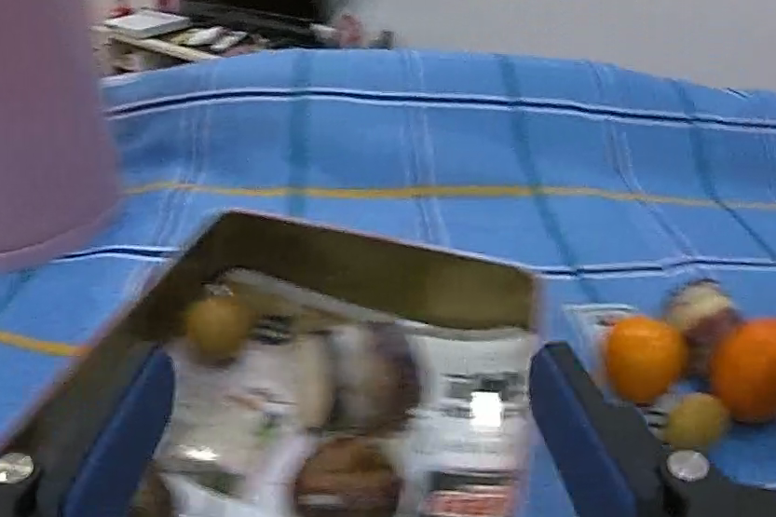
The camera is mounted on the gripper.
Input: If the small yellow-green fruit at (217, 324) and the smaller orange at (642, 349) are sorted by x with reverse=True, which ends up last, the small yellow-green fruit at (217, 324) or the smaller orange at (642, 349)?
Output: the small yellow-green fruit
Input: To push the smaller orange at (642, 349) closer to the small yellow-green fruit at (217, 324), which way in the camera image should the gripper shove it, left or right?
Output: left
